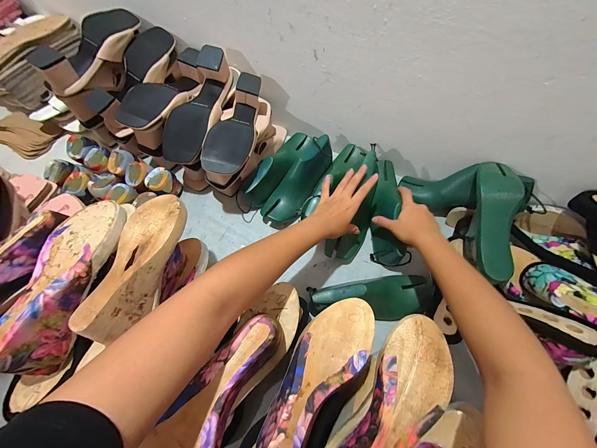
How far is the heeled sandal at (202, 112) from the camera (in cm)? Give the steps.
Endpoints: (222, 49), (170, 162)
Actual size ~ 25.3 cm
Size in pixels = sqrt((222 - 170)**2 + (162 - 49)**2) = 124 px
Focal length ~ 260 px
Depth = focal length * actual size / size in pixels = 260 * 25.3 / 124 = 53.0 cm
